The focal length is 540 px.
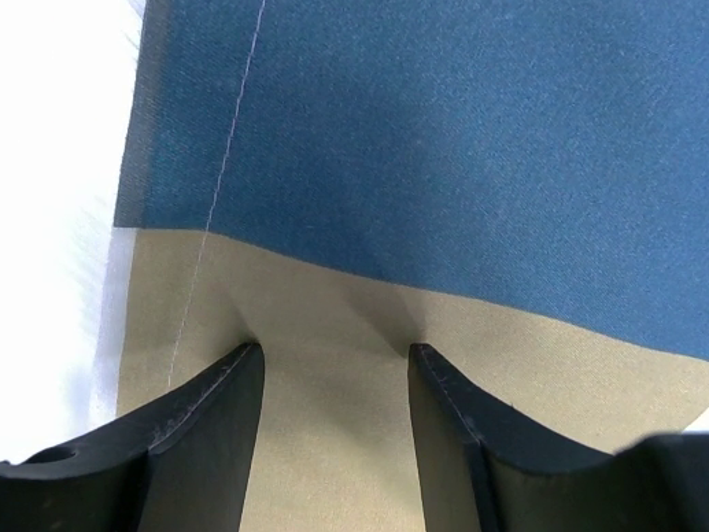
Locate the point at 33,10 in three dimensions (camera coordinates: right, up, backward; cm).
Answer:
(-6.4, 5.1, -10.8)

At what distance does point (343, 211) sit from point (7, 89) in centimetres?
7.7

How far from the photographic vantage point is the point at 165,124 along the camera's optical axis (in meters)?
0.120

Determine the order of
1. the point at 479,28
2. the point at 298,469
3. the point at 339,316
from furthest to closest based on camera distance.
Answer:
the point at 298,469, the point at 339,316, the point at 479,28

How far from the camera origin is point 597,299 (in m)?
0.147

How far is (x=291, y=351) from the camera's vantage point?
0.149 m

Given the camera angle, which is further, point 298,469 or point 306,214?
point 298,469

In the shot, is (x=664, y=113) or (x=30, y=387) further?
(x=30, y=387)

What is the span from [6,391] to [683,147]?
7.51 inches

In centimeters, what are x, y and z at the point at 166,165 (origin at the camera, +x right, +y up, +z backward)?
(-4.3, 2.3, -12.5)

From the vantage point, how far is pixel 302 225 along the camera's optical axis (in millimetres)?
133

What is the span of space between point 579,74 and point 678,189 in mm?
42

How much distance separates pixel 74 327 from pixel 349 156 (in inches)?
3.35

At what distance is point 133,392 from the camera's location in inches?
5.93

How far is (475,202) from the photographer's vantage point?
13.4 centimetres

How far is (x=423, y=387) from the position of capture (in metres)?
0.116

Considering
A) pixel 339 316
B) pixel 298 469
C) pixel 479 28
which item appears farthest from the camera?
pixel 298 469

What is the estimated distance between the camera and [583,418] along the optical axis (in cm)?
16.5

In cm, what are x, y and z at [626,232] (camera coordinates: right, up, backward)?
(7.1, 0.9, -14.0)

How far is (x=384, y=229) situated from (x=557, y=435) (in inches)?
2.72

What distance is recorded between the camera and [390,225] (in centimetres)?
13.5

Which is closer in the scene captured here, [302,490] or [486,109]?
[486,109]

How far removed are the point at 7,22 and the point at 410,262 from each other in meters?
0.102
